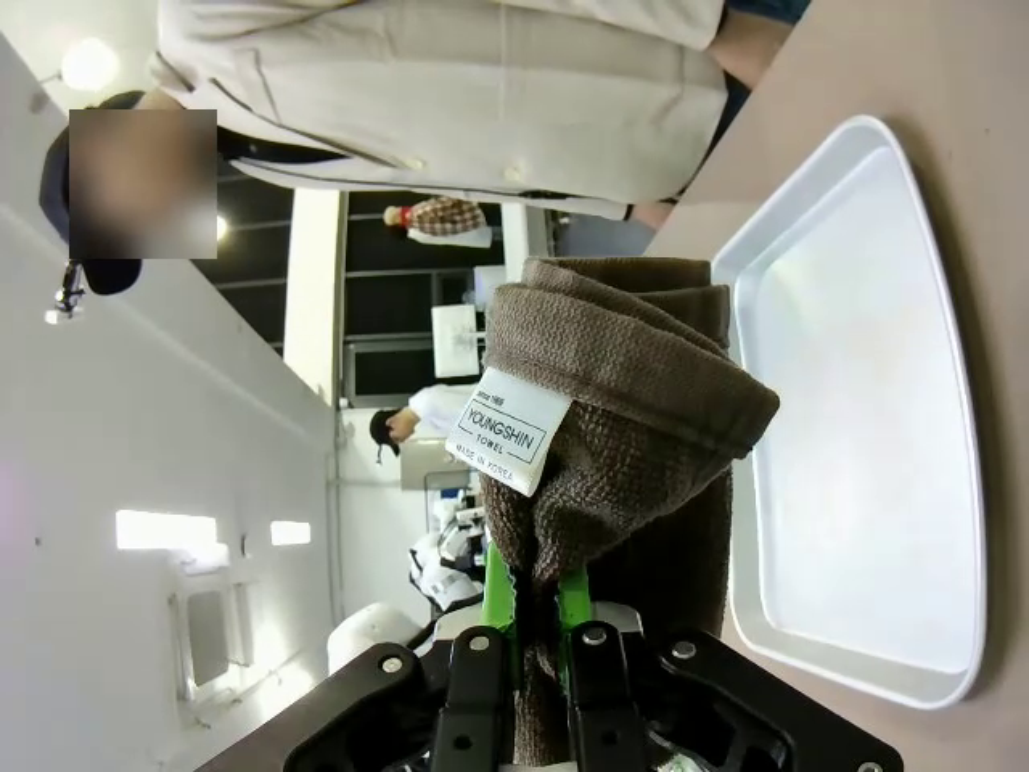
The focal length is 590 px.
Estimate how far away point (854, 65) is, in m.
0.31
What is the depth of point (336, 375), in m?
5.24
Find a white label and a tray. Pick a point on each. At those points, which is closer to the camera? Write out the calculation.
White label: pixel (502, 435), depth ≈ 11.7 cm
Tray: pixel (859, 563), depth ≈ 34.9 cm
Comparison: 11.7 < 34.9
Answer: white label
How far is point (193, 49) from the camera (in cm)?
46.2
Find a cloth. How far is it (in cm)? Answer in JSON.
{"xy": [623, 336], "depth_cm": 10.8}
